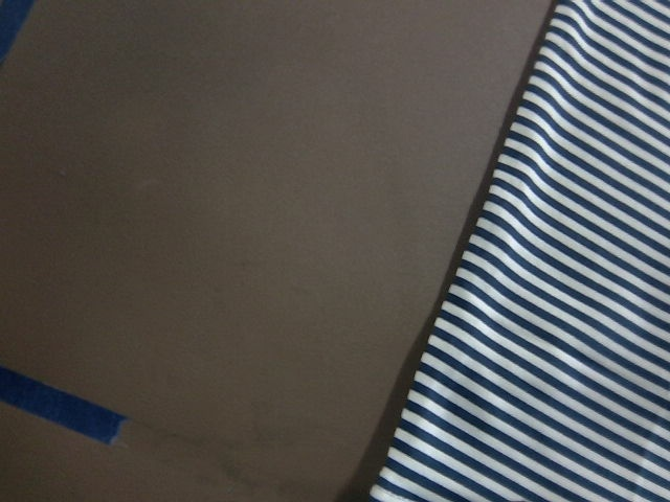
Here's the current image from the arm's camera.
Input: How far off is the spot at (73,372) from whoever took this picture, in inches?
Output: About 6 inches
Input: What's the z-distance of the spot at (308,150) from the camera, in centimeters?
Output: About 17 centimeters
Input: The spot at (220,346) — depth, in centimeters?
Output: About 16 centimeters
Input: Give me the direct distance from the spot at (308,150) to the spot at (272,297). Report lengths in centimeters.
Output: About 5 centimeters
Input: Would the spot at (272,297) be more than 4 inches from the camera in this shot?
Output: Yes
